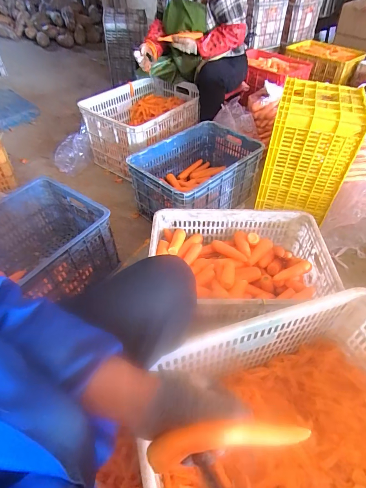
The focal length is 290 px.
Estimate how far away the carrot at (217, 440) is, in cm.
31.4
